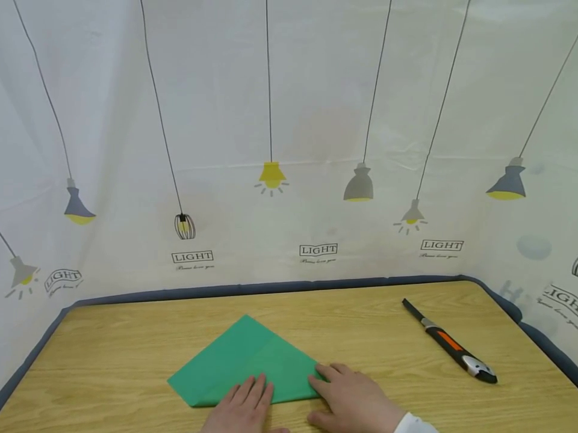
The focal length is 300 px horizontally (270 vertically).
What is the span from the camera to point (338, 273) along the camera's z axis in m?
0.751

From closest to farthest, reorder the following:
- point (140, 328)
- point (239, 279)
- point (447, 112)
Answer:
point (447, 112) → point (140, 328) → point (239, 279)

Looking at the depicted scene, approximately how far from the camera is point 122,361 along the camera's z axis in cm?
57.1

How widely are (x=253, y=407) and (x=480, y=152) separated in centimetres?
64.8

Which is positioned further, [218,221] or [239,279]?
[239,279]

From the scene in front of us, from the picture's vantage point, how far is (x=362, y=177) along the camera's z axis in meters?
0.635

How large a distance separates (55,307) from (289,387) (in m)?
0.539

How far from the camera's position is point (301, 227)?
0.682 meters

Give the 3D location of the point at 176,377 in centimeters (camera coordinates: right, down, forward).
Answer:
(-20.7, 33.0, 54.7)

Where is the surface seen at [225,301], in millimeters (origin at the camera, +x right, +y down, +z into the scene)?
(-151, 224, 707)

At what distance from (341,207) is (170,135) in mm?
381

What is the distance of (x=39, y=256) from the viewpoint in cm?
58.7

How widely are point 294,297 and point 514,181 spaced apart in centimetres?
53.9

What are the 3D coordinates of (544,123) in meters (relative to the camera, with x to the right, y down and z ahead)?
(0.454, -0.185, 0.564)

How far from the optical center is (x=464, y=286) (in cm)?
77.3

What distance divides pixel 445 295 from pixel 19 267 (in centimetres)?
87.8

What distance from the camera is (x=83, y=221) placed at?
1.903 ft

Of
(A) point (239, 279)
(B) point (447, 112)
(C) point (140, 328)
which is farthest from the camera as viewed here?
(A) point (239, 279)

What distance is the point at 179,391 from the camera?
51.9 cm

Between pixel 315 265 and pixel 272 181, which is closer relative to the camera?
pixel 272 181

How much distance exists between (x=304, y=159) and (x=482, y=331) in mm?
535

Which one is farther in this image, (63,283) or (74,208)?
(63,283)

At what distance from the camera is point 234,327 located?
2.150 ft
